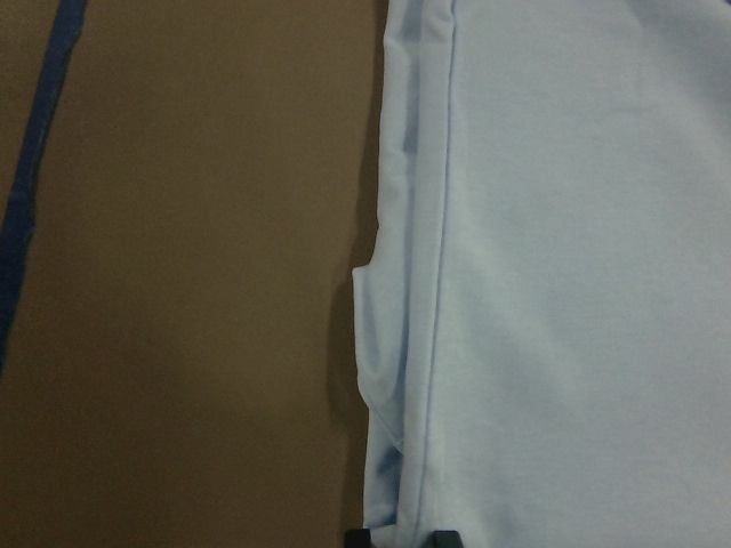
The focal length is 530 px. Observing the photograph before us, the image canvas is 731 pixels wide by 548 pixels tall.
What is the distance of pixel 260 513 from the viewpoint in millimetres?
168

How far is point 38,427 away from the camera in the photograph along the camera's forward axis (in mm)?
164

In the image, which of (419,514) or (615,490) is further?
(615,490)

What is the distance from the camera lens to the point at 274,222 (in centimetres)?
18.6

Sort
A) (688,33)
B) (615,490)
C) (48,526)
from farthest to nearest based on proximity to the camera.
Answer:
(688,33)
(615,490)
(48,526)

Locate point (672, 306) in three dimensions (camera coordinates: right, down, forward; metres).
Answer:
(0.115, 0.011, 0.200)

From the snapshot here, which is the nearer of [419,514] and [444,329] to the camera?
[419,514]

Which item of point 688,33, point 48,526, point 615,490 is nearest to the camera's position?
point 48,526

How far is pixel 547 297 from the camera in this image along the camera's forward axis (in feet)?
0.634

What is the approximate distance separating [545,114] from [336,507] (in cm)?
16.4

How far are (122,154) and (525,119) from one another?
0.149m

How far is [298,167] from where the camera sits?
19.1 centimetres

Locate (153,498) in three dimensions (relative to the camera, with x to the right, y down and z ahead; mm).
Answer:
(-66, 69, 165)

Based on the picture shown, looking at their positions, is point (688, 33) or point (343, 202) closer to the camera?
point (343, 202)

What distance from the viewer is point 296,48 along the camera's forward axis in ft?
0.655

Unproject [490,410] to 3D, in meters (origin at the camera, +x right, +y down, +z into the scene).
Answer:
(0.043, 0.046, 0.183)

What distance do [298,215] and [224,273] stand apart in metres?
0.033

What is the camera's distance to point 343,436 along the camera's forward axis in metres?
0.176

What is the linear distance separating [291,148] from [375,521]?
0.423 ft

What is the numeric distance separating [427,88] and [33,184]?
0.143 m

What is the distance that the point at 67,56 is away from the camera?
186 millimetres

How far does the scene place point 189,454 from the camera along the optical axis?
6.63 inches

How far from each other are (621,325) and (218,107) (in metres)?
0.167
